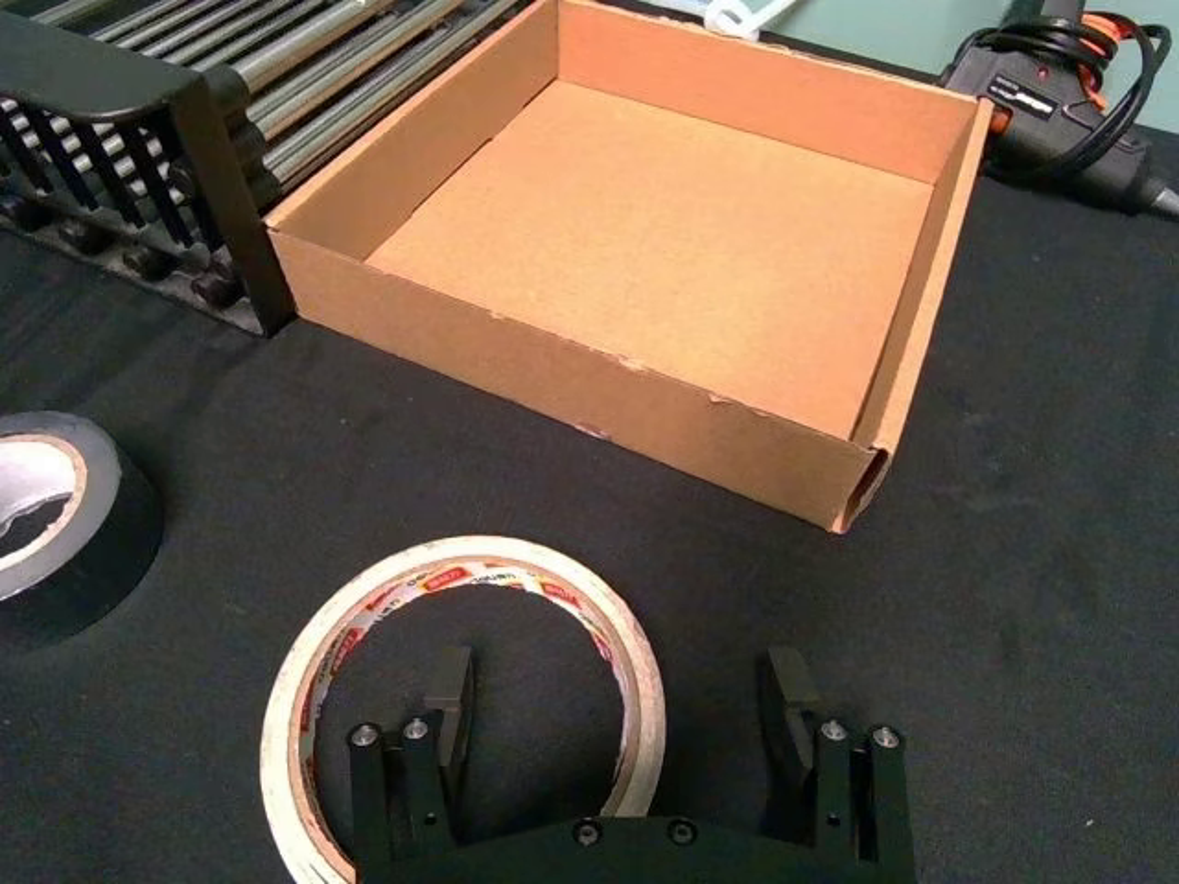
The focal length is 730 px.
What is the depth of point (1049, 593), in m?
0.199
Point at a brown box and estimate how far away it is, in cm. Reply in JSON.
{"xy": [669, 234], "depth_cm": 28.9}
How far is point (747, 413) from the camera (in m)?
0.188
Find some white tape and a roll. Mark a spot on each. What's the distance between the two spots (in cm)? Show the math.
White tape: pixel (435, 566), depth: about 19.1 cm
Roll: pixel (70, 569), depth: about 16.6 cm
Offset in the image plane: about 8.0 cm
Depth offset = 19.1 - 16.6 = 2.5 cm
Distance = sqrt(offset in the image plane^2 + depth offset^2) = sqrt(8.0^2 + 2.5^2) = 8.4 cm
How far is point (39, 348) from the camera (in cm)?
24.4
